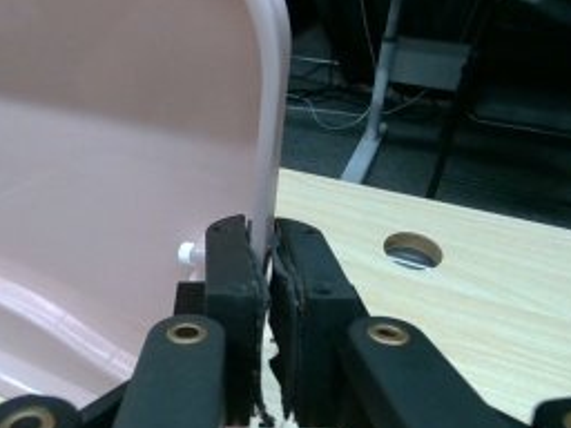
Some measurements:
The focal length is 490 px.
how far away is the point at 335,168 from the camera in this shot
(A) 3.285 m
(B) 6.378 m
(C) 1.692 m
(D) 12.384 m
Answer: (C)
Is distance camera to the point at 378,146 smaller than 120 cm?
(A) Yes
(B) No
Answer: (B)
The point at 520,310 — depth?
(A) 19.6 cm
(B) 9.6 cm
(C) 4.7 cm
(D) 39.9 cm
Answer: (D)
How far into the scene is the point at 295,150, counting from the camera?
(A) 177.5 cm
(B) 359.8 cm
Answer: (A)
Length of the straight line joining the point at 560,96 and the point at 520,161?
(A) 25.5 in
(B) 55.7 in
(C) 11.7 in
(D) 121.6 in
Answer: (A)
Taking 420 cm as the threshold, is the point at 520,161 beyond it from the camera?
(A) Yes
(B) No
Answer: (B)
